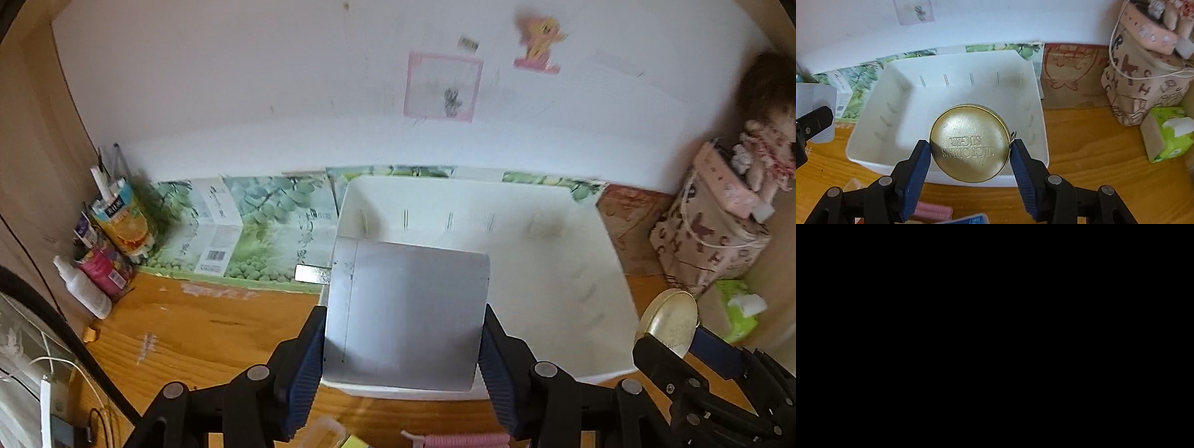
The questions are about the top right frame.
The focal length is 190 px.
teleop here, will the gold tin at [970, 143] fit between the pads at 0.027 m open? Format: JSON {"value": false}
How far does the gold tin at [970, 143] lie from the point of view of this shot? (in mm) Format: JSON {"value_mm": 110}
